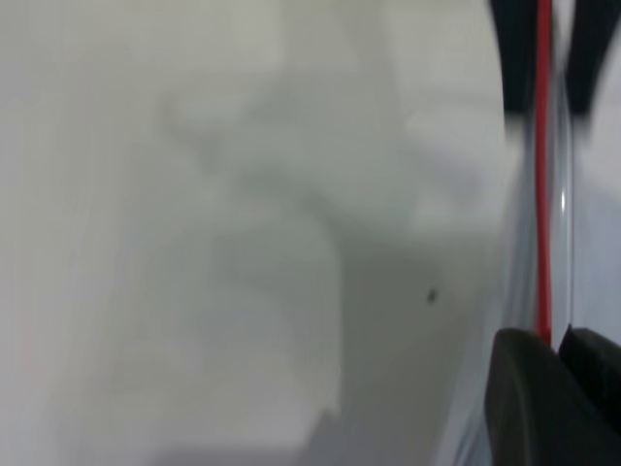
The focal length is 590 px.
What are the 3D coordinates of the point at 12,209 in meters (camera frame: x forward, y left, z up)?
(0.276, 0.140, 0.014)

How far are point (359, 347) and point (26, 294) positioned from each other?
0.151m

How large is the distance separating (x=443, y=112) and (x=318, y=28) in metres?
0.084

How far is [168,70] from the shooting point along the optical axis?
0.314 meters

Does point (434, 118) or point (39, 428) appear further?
point (434, 118)

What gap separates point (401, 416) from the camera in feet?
0.874

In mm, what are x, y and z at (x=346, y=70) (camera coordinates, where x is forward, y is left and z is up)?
(328, -16, 93)

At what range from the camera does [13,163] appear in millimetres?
284

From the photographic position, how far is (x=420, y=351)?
10.94 inches

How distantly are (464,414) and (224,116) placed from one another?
18.7 cm

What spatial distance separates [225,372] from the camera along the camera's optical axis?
264mm

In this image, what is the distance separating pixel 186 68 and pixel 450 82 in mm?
145

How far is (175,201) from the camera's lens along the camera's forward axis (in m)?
0.289

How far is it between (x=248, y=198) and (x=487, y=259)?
12.3 centimetres

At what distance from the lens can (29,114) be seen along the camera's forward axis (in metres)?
0.294

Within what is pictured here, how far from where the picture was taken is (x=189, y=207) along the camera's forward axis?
289 millimetres

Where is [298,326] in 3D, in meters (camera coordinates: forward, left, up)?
(0.275, 0.009, -0.040)

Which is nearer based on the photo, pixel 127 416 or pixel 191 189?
pixel 127 416

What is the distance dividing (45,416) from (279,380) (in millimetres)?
98

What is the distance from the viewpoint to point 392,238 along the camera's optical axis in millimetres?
296

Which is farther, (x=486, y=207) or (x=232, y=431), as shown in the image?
(x=486, y=207)
